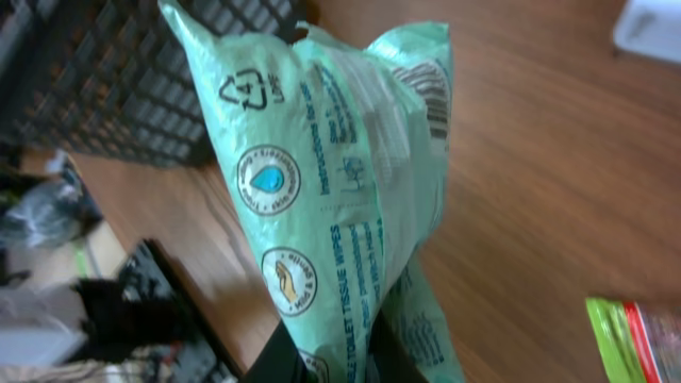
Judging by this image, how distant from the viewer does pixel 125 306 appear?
1.249 feet

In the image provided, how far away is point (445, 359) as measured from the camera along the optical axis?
0.108 metres

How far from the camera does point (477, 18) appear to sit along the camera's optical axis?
409 mm

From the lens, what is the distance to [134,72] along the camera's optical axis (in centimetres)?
37.5

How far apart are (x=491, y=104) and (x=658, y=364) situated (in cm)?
26.6

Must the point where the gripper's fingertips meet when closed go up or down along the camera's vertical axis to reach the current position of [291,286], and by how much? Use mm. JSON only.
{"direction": "up", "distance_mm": 17}

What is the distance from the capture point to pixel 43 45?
300 millimetres

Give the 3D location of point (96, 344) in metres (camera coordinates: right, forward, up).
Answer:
(-0.232, 0.329, -0.148)

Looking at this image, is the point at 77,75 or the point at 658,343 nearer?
the point at 658,343

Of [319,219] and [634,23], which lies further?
[634,23]

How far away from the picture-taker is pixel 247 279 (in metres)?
0.460

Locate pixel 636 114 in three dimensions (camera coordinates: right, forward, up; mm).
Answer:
(282, 321, 72)

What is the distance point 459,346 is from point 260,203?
342mm

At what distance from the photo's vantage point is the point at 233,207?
0.497 m

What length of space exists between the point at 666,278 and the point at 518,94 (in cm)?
21.2

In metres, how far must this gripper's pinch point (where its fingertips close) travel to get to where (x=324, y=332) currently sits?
0.030

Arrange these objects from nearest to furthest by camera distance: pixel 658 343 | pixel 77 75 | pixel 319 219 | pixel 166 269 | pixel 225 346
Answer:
pixel 319 219 → pixel 658 343 → pixel 77 75 → pixel 225 346 → pixel 166 269

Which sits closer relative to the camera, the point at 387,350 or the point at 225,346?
the point at 387,350

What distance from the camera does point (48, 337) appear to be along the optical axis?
0.297 meters

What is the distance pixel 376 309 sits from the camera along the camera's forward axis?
7.1 cm

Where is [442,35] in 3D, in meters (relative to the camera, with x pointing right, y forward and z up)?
(0.030, 0.097, 0.044)

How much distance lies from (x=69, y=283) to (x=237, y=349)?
0.205 meters

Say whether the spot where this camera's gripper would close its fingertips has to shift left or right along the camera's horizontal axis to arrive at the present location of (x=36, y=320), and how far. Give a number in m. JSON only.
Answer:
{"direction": "left", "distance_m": 0.261}

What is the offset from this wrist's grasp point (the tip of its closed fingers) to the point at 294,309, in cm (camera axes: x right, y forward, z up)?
(-0.8, -3.0, 1.2)

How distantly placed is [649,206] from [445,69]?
1.074 ft

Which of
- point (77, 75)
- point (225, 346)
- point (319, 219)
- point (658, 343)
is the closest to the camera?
point (319, 219)

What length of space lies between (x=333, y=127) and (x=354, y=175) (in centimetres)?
1.0
